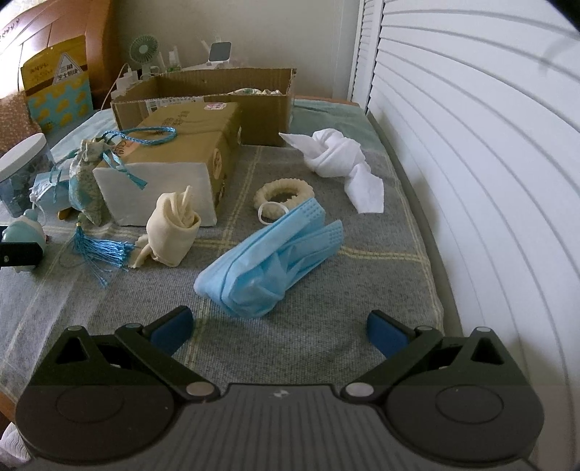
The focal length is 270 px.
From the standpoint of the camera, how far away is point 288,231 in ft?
0.460

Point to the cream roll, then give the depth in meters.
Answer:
[174,232], 0.154 meters

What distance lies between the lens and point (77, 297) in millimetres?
152

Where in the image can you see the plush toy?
[25, 232]

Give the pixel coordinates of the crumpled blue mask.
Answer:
(268, 261)

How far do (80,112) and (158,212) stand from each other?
0.925 m

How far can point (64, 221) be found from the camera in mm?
206

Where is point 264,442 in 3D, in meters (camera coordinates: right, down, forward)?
(-0.004, 0.035, 0.040)

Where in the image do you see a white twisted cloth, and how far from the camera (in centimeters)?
[337, 159], 20.7 centimeters

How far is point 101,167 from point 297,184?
0.155 metres

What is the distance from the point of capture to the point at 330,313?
156 mm

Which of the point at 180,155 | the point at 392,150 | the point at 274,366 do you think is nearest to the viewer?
the point at 274,366

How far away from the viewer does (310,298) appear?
163mm

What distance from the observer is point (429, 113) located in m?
0.219

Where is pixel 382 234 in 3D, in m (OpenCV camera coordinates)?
(0.076, -0.012, 0.202)

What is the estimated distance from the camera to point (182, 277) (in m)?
0.170

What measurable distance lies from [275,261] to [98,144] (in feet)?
0.572

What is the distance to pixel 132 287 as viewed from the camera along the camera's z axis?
0.533ft

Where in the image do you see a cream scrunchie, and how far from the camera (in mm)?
[282, 188], 219 mm

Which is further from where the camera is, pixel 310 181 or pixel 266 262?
pixel 310 181

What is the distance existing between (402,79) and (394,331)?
1.097ft

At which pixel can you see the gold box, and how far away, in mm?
(181, 159), 162 mm

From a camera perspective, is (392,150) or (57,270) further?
(392,150)
